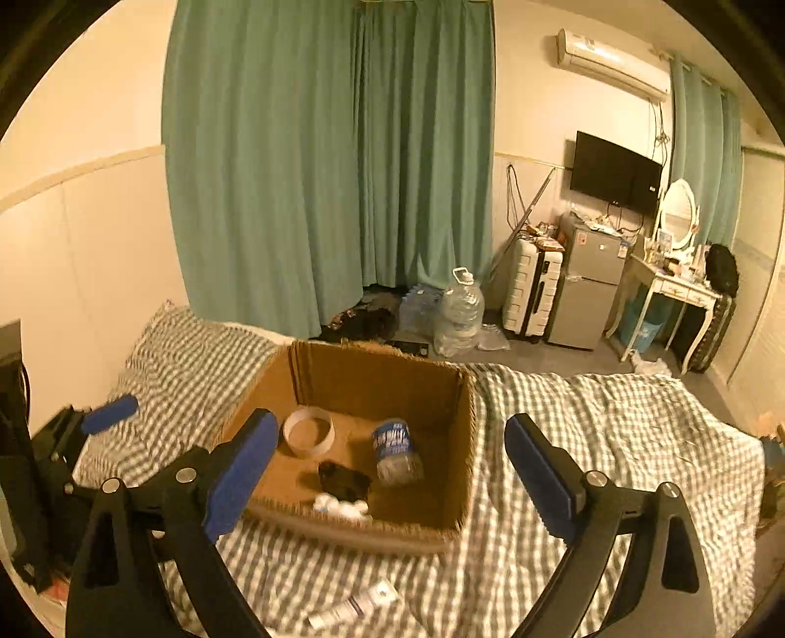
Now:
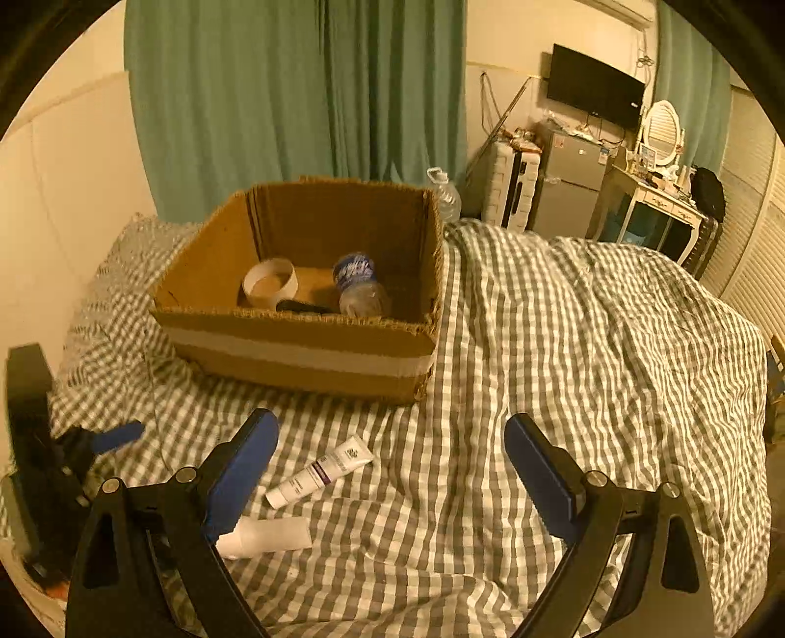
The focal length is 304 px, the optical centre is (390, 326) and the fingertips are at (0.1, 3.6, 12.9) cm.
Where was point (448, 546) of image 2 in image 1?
out of view
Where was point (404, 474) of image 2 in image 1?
[423, 611]
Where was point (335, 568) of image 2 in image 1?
out of view
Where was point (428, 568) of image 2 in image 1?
out of view
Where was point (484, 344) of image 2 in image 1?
[499, 507]
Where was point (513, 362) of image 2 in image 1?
[522, 519]
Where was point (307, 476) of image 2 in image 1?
[344, 608]
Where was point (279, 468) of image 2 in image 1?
[320, 599]
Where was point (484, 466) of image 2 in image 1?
[487, 607]
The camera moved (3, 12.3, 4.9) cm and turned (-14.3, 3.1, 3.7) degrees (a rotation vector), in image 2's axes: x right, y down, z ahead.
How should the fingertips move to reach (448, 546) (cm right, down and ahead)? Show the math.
In image 1: out of view, so can't triangulate
Depth by eye ≈ 21.5 cm
Right of the camera ≈ 5.2 cm
Down from the camera ≈ 19.7 cm
From the fingertips = (right, down, depth) - fingertips = (5.2, 19.7, 21.5) - (0.1, 3.6, 12.9) = (5.1, 16.1, 8.6) cm
Between the fingers? no
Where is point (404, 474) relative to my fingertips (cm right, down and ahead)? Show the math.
In image 1: (423, 611)
Lens distortion: too large to triangulate
Depth by eye ≈ 26.8 cm
Right of the camera ≈ 1.4 cm
Down from the camera ≈ 14.3 cm
From the fingertips = (right, down, depth) - fingertips = (1.4, 14.3, 26.8) - (0.1, 3.6, 12.9) = (1.3, 10.7, 13.9) cm
Between the fingers? no
